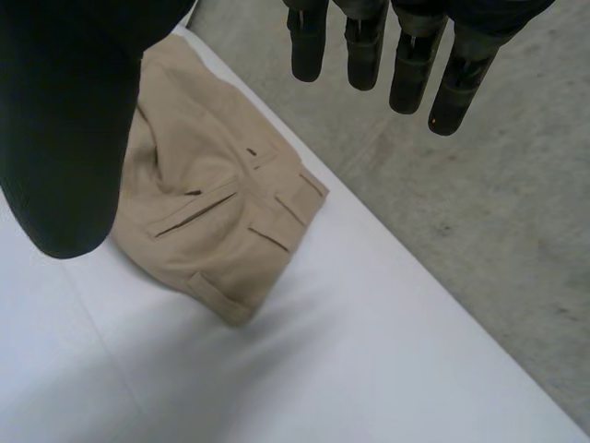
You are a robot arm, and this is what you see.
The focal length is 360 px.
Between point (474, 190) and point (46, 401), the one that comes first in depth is point (46, 401).
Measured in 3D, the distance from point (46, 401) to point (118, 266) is 0.128 meters.
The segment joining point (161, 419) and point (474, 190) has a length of 0.543 meters.
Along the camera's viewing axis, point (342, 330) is 0.452 meters out.
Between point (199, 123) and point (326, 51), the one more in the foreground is point (199, 123).
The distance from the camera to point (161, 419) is 0.302 meters.
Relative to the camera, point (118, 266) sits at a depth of 0.362 meters.
